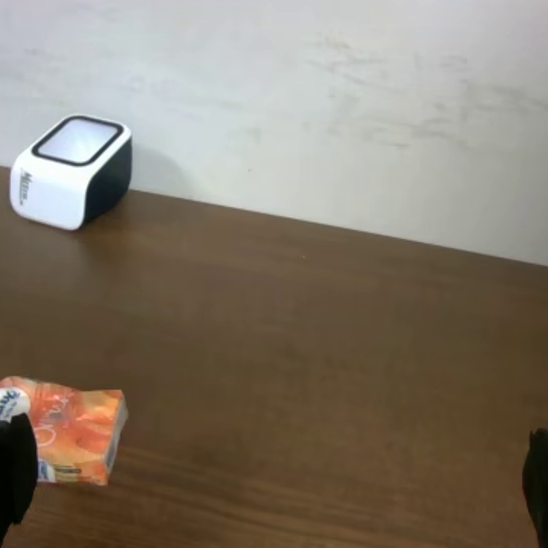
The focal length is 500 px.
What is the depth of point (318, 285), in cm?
49.4
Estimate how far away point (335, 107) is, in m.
0.56
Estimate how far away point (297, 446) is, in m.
0.31
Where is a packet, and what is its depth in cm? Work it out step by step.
Position in the image: (78, 419)
Edge pixels: (41, 479), (54, 384)
Span in the image = √((54 − 41)² + (479 − 384)²) = 96 px
Real span ≈ 5.3 cm
Depth = focal length × real span / span in the image = 500 × 5.3 / 96 = 27.6 cm
